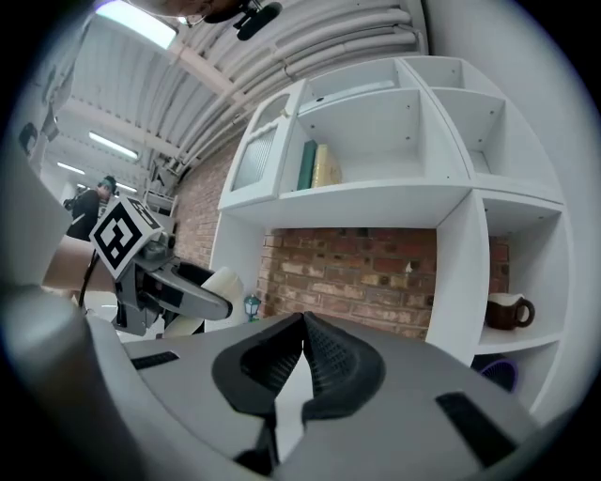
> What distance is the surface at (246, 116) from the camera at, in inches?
Approximately 48.2 inches.
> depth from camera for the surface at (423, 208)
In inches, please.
Approximately 10.3 inches.
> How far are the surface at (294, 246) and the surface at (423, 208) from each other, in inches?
Approximately 21.4 inches.
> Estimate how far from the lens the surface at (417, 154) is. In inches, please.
Approximately 15.7 inches.
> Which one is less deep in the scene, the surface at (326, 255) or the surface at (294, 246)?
The surface at (326, 255).
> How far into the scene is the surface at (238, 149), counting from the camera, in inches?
Approximately 21.1 inches.
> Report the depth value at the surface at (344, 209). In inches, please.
Approximately 14.0 inches.
